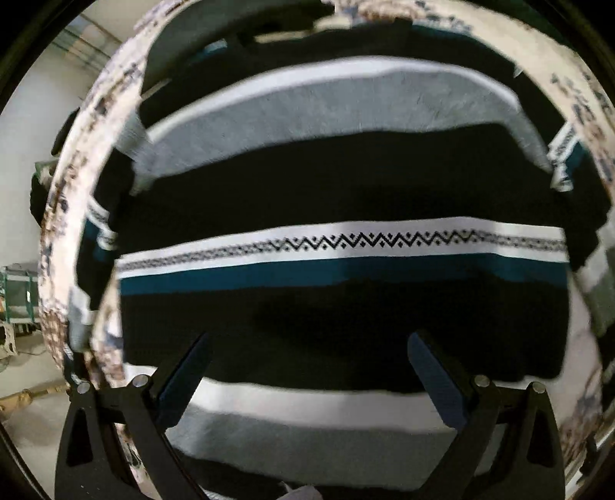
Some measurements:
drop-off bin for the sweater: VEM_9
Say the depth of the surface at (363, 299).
140 millimetres.
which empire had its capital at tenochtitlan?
the aztec empire
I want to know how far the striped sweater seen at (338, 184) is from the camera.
157 millimetres.
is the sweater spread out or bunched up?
spread out
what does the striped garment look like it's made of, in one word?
wool
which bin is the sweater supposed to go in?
VEM_9
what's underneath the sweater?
a floral patterned cloth
